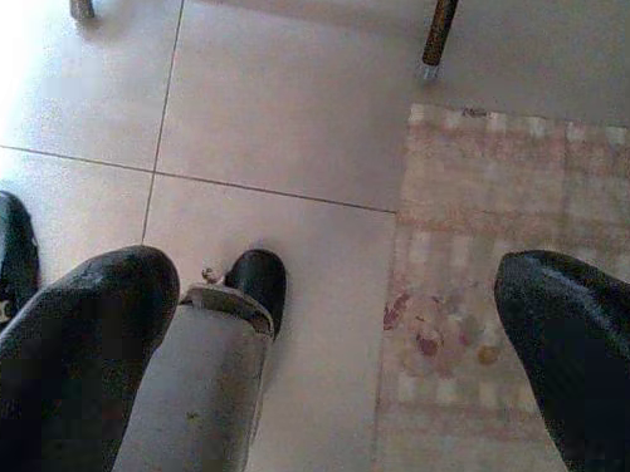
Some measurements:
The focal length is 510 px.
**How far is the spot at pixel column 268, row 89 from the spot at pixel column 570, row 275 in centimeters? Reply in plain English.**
Straight-line distance, the spot at pixel column 268, row 89 to the spot at pixel column 570, row 275: 55 cm.

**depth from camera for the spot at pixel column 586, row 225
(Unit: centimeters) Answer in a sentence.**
The distance between the lens and the spot at pixel column 586, row 225 is 64 cm.

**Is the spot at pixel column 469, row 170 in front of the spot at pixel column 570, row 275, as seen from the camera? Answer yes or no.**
No.

